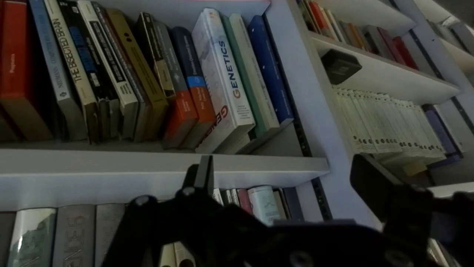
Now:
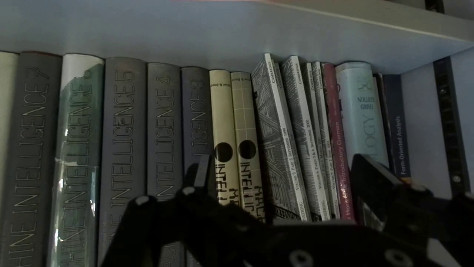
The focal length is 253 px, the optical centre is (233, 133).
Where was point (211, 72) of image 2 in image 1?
hidden
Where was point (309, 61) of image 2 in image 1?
[227, 189]
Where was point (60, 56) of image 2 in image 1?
[15, 212]
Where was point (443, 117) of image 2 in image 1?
[325, 219]
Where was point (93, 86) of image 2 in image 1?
[44, 235]
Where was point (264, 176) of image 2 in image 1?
out of view
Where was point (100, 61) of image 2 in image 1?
[53, 211]
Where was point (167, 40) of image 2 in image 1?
[116, 192]
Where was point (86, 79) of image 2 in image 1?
[38, 230]
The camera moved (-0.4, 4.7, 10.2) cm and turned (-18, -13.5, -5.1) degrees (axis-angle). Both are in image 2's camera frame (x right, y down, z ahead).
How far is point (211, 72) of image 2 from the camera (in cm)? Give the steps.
Match in image 1: hidden, so can't triangulate
Depth by eye ~ 31.1 cm
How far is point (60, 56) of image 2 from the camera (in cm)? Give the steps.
Match in image 1: (15, 212)
Lens distortion: small
With the camera's turn undone = (15, 212) rotated by (18, 13.5, 5.1) degrees = (106, 111)
Disparity in y = 111 - 56 = 55 px
Pixels from centre = 111 - 133 = -22 px
Depth = (focal length * move down - pixels from centre * move ahead) / disparity = (253 * 4.7 - (-22) * 10.2) / 55 = (1189.1 - (-224.4)) / 55 = 1413.5 / 55 = 25.7 cm
